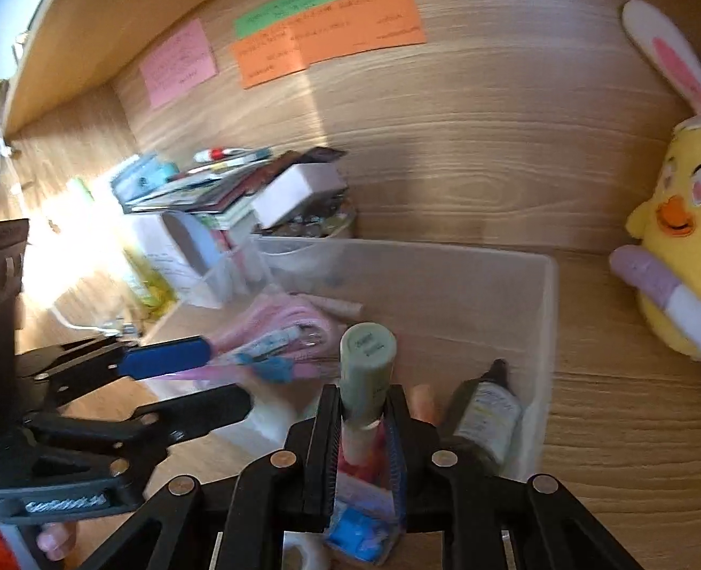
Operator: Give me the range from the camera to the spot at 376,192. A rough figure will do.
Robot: Its depth is about 34 centimetres.
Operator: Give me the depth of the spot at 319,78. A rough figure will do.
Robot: About 28 centimetres.
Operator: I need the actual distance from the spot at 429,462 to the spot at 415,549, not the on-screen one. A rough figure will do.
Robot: Close to 11 centimetres.
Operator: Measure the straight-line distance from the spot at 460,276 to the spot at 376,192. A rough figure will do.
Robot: It's about 16 centimetres.
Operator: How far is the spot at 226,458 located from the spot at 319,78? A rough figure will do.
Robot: It comes to 33 centimetres.
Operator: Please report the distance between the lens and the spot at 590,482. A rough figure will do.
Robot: Maybe 12 centimetres.
